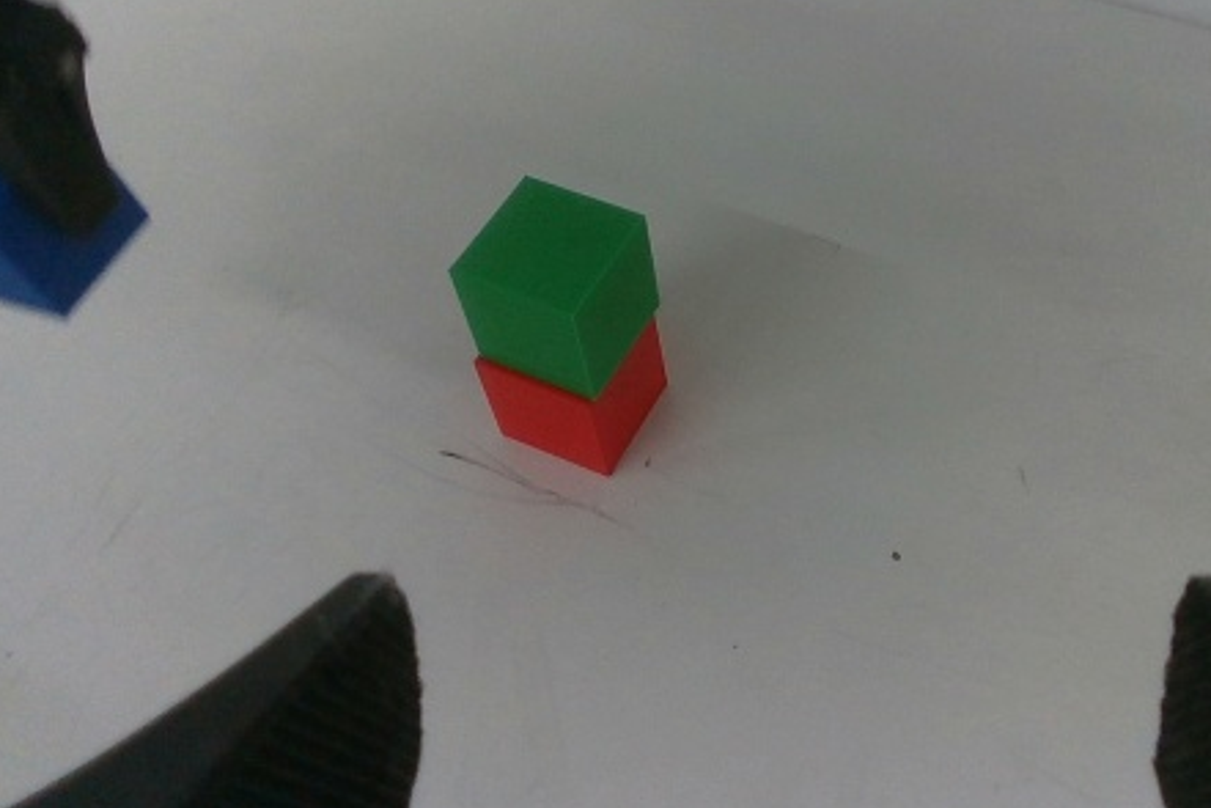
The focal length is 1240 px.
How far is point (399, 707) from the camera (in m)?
0.110
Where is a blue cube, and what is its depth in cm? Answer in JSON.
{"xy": [9, 259], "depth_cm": 38.2}
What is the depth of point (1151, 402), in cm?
49.2
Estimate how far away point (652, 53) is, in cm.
63.0
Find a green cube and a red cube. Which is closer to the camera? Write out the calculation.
Green cube: pixel (553, 270), depth ≈ 41.2 cm
Red cube: pixel (578, 427), depth ≈ 46.3 cm
Compare the depths: 41.2 < 46.3
Answer: green cube
